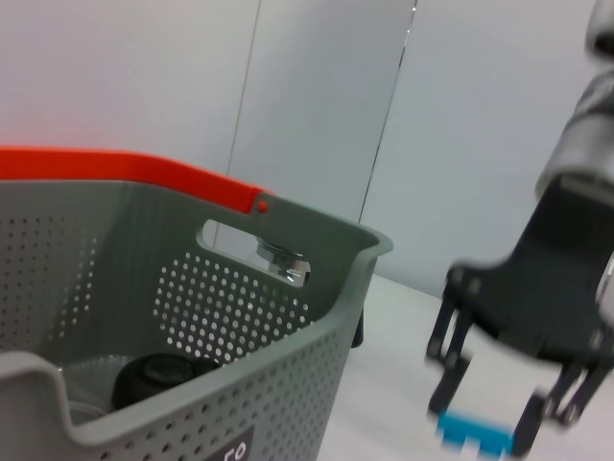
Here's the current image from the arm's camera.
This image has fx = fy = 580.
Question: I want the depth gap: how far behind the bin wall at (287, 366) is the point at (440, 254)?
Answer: around 66.4cm

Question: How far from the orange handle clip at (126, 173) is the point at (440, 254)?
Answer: around 61.4cm

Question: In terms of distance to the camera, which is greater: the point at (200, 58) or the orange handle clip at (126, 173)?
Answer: the point at (200, 58)

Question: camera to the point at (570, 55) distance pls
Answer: around 84.0cm

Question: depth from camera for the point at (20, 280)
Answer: around 44.4cm

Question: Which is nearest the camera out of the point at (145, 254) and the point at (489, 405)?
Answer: the point at (145, 254)

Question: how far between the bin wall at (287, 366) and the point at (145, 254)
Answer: around 24.8cm

